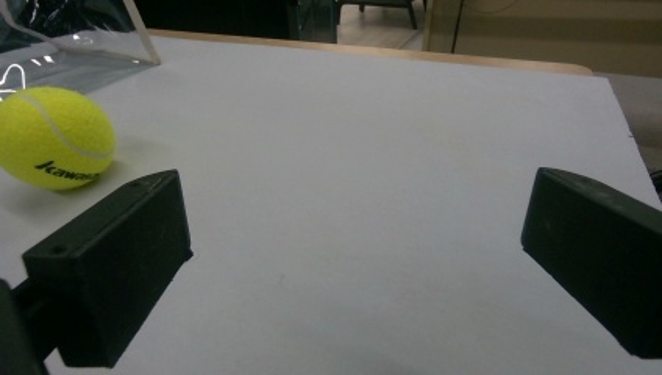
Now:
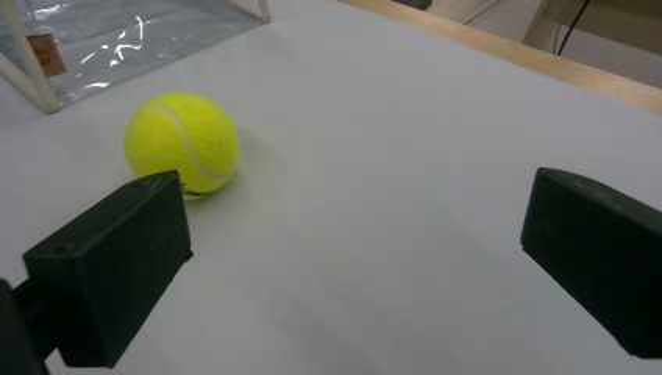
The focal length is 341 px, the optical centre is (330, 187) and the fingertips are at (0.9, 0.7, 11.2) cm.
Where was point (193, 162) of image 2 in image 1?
[58, 137]
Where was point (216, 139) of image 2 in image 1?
[81, 118]
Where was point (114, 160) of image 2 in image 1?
out of view
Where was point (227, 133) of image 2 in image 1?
[95, 114]
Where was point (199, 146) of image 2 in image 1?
[61, 122]
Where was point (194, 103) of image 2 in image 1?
[56, 91]
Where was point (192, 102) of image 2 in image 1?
[54, 89]
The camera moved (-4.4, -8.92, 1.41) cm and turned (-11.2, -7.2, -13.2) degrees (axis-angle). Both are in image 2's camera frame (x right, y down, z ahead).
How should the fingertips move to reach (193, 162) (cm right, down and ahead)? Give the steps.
In image 1: (58, 137)
Lens distortion: small
Corrected for the turn = (58, 137) rotated by (11.2, 7.2, 13.2) degrees = (132, 18)
Parallax in y = 18 − 162 = -144 px
Pixels from centre = 18 − 187 = -169 px
Depth = (focal length × move down − pixels from centre × move ahead) / parallax = (341 × (-8.92) − (-169) × 1.41) / (-144) = (-3041.72 − (-238.29)) / (-144) = -2803.43 / (-144) = 19.5 cm
Right of the camera = (x − centre x) × depth / focal length = (193 − 330) × 19.5 / 341 = -7.8 cm
Down from the camera = (y − centre y) × depth / focal length = (162 − 187) × 19.5 / 341 = -1.4 cm
Offset = (right, down, depth) − fingertips = (-7.8, -1.4, 19.5) − (0.9, 0.7, 11.2) = (-8.7, -2.1, 8.3) cm
Is that point where the fingertips would close? no
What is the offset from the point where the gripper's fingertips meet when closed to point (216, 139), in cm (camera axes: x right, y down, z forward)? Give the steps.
In image 1: (81, 118)
Lens distortion: small
Corrected for the turn = (81, 118) rotated by (11.2, 7.2, 13.2) degrees = (155, 2)
Parallax in y = 2 − 139 = -137 px
Pixels from centre = 2 − 187 = -185 px
Depth = (focal length × move down − pixels from centre × move ahead) / parallax = (341 × (-8.92) − (-185) × 1.41) / (-137) = (-3041.72 − (-260.85)) / (-137) = -2780.87 / (-137) = 20.3 cm
Right of the camera = (x − centre x) × depth / focal length = (216 − 330) × 20.3 / 341 = -6.8 cm
Down from the camera = (y − centre y) × depth / focal length = (139 − 187) × 20.3 / 341 = -2.9 cm
Offset = (right, down, depth) − fingertips = (-6.8, -2.9, 20.3) − (0.9, 0.7, 11.2) = (-7.7, -3.6, 9.1) cm
Is that point where the fingertips would close? no
